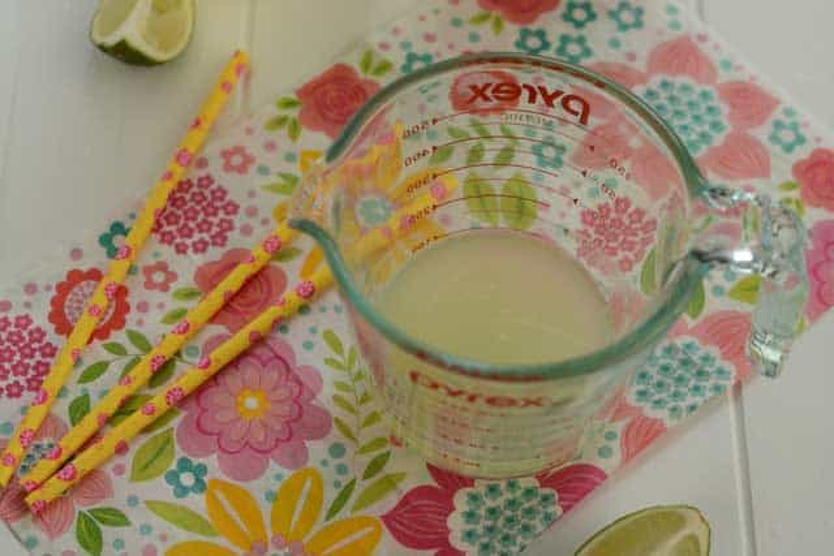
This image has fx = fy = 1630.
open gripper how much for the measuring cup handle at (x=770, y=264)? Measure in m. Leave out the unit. 0.03
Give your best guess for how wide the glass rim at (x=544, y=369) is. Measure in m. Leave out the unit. 0.11
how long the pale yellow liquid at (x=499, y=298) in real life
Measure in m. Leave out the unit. 0.07
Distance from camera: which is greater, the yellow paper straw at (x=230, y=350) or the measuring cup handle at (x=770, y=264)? yellow paper straw
